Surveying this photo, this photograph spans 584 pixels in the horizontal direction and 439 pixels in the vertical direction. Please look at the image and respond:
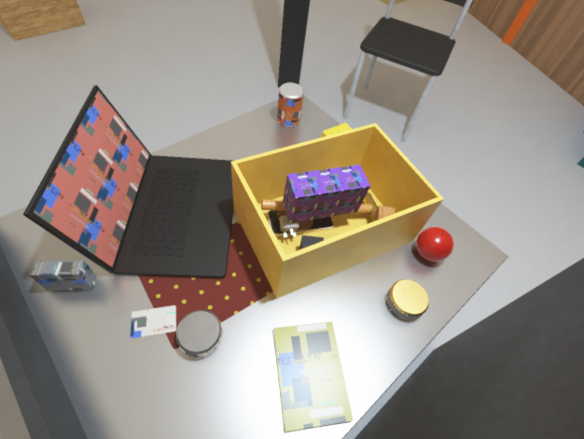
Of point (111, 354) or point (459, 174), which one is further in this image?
point (459, 174)

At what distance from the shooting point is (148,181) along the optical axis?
0.88m

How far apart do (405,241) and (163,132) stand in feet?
5.09

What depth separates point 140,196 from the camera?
845mm

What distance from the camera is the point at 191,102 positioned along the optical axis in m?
2.08

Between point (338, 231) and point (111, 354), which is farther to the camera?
point (338, 231)

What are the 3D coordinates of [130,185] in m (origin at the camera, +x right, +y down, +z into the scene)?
(-0.389, -0.082, 0.819)

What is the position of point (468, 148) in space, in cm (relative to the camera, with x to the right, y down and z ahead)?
(107.9, -43.5, 209.0)

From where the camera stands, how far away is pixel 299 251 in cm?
61.7

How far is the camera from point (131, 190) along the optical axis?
82.0 centimetres

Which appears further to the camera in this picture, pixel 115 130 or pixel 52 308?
pixel 115 130

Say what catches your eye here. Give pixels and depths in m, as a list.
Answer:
- book (311, 376): 0.643 m
- can (407, 300): 0.731 m
- laptop (134, 201): 0.829 m
- box (325, 192): 0.714 m

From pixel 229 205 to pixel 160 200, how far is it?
16.9 cm

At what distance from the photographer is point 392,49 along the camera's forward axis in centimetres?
176.9

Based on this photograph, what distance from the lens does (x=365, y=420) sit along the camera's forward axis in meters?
1.18

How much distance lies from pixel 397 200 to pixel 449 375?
1.458ft

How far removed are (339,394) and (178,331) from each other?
32.2cm

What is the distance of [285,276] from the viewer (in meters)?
0.66
